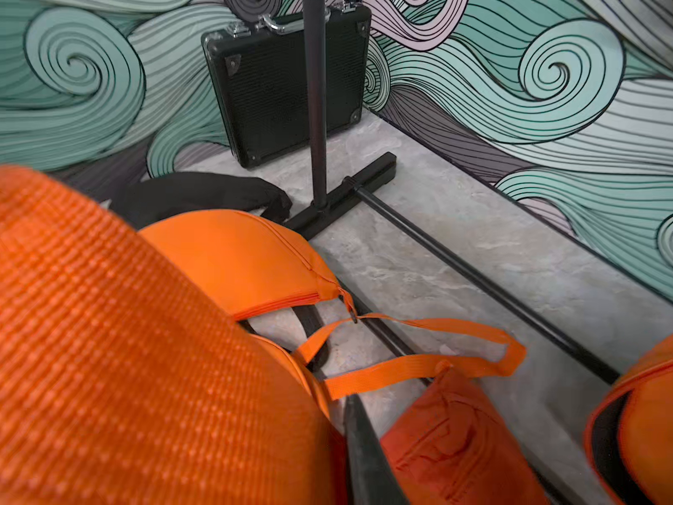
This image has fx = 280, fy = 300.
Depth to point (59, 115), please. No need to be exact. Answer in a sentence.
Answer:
The z-distance from the camera to point (59, 115) is 0.43 meters.
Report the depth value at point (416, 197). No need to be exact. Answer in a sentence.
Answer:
Point (416, 197) has a depth from the camera of 0.55 meters.
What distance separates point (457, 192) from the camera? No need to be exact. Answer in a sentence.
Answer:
In camera coordinates, point (457, 192) has a depth of 0.57 meters.
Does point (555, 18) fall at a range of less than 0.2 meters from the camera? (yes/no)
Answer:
no
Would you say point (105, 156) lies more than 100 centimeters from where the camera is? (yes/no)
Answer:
no
